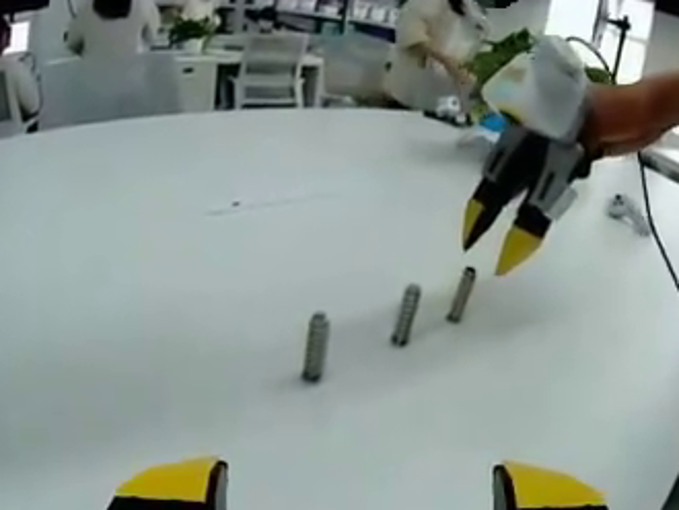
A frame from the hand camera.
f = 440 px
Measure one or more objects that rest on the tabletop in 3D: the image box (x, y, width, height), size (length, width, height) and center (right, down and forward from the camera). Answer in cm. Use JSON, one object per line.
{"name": "small metal part", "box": [302, 313, 27, 70], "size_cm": [1.4, 1.0, 5.6], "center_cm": [-1.8, 7.2, 30.9]}

